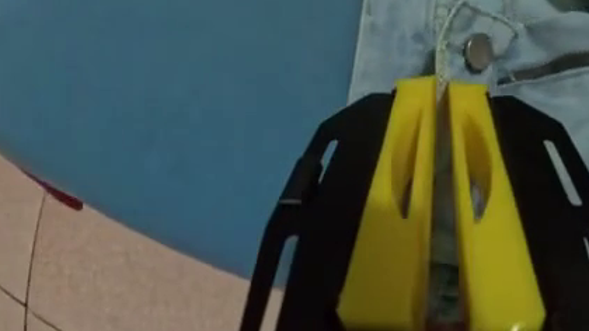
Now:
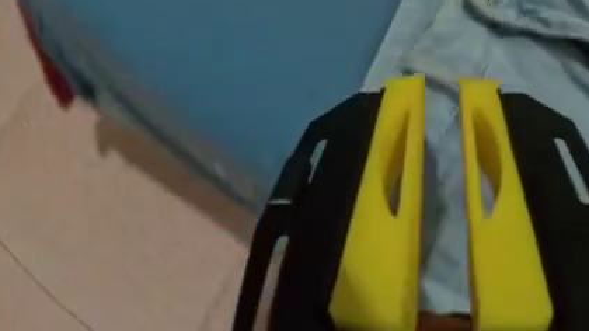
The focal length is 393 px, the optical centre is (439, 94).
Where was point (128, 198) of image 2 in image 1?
[166, 257]
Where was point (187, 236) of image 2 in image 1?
[232, 276]
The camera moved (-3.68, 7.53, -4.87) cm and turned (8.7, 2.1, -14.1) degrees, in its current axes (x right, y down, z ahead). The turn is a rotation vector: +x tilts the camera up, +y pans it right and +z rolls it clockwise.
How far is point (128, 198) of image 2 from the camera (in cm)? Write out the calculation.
Match in image 1: (166, 257)
Lens distortion: too large to triangulate
Depth by eye ≈ 69.1 cm
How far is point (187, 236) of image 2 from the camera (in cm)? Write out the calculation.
Match in image 1: (232, 276)
Lens distortion: too large to triangulate
Depth by eye ≈ 71.4 cm
